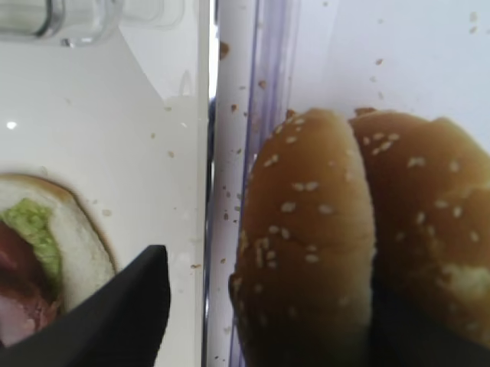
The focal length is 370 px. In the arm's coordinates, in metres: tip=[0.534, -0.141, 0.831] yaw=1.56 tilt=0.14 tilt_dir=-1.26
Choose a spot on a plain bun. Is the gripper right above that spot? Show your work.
Plain bun: at (427, 171)
Going straight down, the gripper lands at: (262, 192)
Error right in the image: about 0.046 m
Error up in the image: about 0.040 m
Image right, in the arm's axes = (cos(yaw), sin(yaw)) = (cos(1.56), sin(1.56)) = (0.011, 1.000)
Image up, in the arm's axes = (-sin(yaw), cos(yaw)) = (-1.000, 0.011)
Move = error right * image right + error up * image up = 0.046 * (0.011, 1.000) + 0.040 * (-1.000, 0.011) = (-0.039, 0.046) m
Goal = tip + move = (0.534, -0.141) + (-0.039, 0.046) = (0.495, -0.095) m
Length of the move = sqrt((-0.039)^2 + 0.046^2) = 0.060 m
Lined up (within 0.02 m)? 0.060 >= 0.02, so no
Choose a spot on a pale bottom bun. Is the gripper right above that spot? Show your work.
Pale bottom bun: at (87, 267)
Going straight down, the gripper lands at: (262, 192)
Error right in the image: about -0.080 m
Error up in the image: about -0.035 m
Image right, in the arm's axes = (cos(yaw), sin(yaw)) = (cos(1.56), sin(1.56)) = (0.011, 1.000)
Image up, in the arm's axes = (-sin(yaw), cos(yaw)) = (-1.000, 0.011)
Move = error right * image right + error up * image up = -0.080 * (0.011, 1.000) + (-0.035) * (-1.000, 0.011) = (0.034, -0.080) m
Goal = tip + move = (0.534, -0.141) + (0.034, -0.080) = (0.568, -0.221) m
Length of the move = sqrt(0.034^2 + (-0.080)^2) = 0.087 m
Lined up (within 0.02 m)? 0.087 >= 0.02, so no
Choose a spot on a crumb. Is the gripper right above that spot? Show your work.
Crumb: at (223, 46)
Going straight down, the gripper lands at: (262, 192)
Error right in the image: about -0.017 m
Error up in the image: about 0.064 m
Image right, in the arm's axes = (cos(yaw), sin(yaw)) = (cos(1.56), sin(1.56)) = (0.011, 1.000)
Image up, in the arm's axes = (-sin(yaw), cos(yaw)) = (-1.000, 0.011)
Move = error right * image right + error up * image up = -0.017 * (0.011, 1.000) + 0.064 * (-1.000, 0.011) = (-0.064, -0.016) m
Goal = tip + move = (0.534, -0.141) + (-0.064, -0.016) = (0.470, -0.157) m
Length of the move = sqrt((-0.064)^2 + (-0.016)^2) = 0.066 m
Lined up (within 0.02 m)? 0.066 >= 0.02, so no
